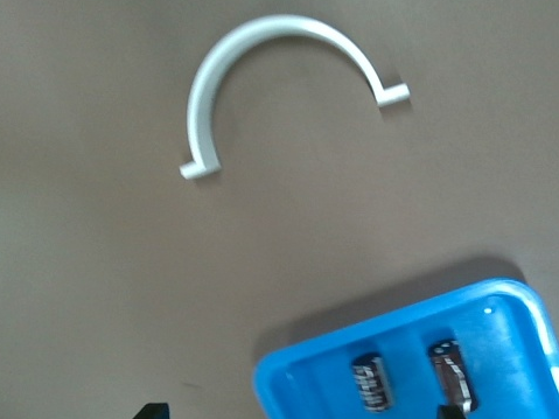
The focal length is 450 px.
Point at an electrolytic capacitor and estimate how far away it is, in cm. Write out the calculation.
Location: (368, 369)
Edges: (364, 355), (380, 411)
Span in pixels = √((380 − 364)² + (411 − 355)²) = 58 px
True span ≈ 5.2 cm
Depth = focal length × true span / span in pixels = 450 × 5.2 / 58 = 40.3 cm
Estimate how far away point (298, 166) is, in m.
0.392
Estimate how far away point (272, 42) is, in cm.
36.9
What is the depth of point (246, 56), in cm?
37.6
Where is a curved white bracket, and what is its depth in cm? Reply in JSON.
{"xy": [253, 32], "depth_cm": 34.8}
